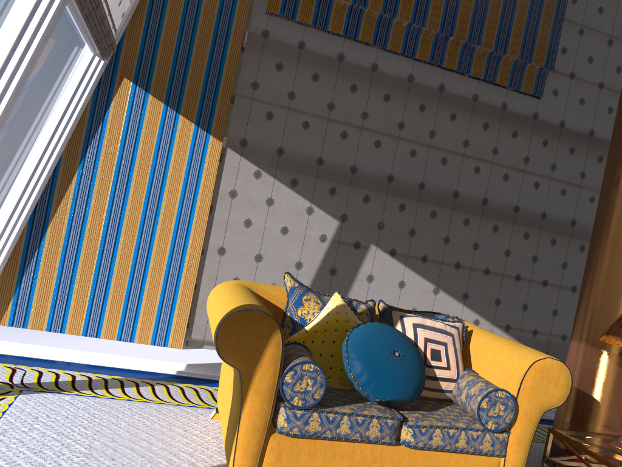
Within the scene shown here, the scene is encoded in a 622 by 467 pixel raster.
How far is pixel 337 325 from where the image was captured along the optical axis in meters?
2.82

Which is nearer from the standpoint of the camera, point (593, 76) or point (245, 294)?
point (245, 294)

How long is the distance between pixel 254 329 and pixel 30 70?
1670 millimetres

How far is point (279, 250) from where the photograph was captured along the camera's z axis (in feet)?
14.9

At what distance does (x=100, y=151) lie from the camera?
408 centimetres

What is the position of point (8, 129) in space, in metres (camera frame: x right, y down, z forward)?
(-13.15, -4.57, 22.53)

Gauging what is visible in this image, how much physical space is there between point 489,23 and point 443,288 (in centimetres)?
240

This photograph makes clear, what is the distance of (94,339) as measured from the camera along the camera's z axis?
4.11 metres

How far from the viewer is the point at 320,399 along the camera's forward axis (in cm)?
242

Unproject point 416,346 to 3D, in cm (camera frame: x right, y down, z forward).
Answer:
(51, 58, 291)

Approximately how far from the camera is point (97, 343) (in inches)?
157

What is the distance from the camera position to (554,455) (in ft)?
11.5

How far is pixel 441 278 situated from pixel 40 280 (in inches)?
131

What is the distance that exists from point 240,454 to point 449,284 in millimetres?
3073

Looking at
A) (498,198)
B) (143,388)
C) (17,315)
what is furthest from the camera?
(498,198)

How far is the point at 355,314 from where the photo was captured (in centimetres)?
304

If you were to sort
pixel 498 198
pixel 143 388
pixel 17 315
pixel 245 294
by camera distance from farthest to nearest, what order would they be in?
pixel 498 198 → pixel 17 315 → pixel 143 388 → pixel 245 294

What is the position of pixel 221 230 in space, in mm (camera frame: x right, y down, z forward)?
(-824, -74, 4388)

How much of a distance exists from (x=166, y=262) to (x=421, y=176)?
91.4 inches

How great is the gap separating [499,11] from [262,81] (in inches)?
87.4

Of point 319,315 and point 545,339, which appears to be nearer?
point 319,315

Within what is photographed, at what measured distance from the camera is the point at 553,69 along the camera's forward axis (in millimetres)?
4958

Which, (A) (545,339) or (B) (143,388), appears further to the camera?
(A) (545,339)
